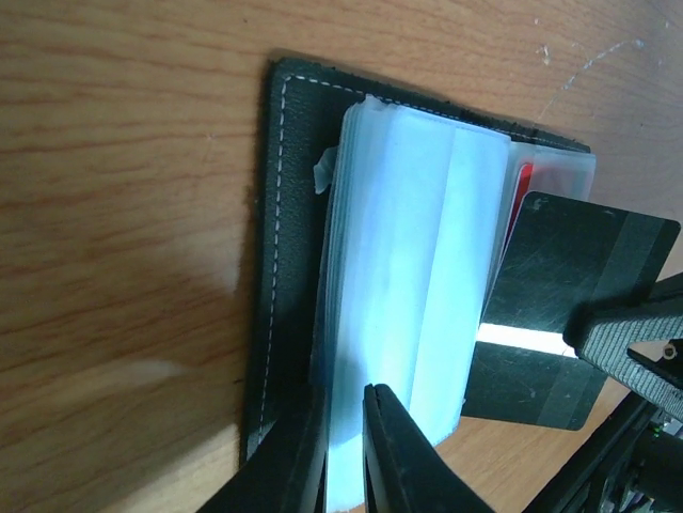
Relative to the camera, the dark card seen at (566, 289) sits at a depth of 14 cm.
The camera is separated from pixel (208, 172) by 8 cm.
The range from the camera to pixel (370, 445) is 8 cm.
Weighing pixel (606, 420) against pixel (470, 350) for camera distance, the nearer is pixel (470, 350).
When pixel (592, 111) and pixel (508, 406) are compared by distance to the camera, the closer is pixel (508, 406).
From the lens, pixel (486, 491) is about 20 cm away.
